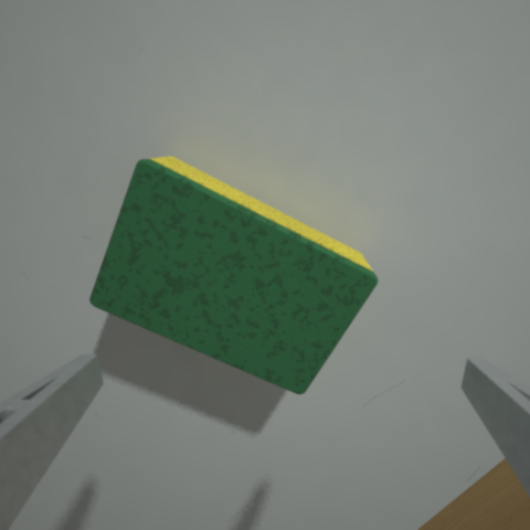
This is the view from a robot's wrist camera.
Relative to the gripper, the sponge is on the left.
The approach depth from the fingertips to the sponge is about five centimetres.
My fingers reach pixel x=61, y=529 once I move fifteen centimetres left, eighteen centimetres down and eight centimetres forward.
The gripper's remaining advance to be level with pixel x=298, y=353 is five centimetres.
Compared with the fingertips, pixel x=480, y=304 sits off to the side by nine centimetres right.
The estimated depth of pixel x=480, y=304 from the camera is sixteen centimetres.
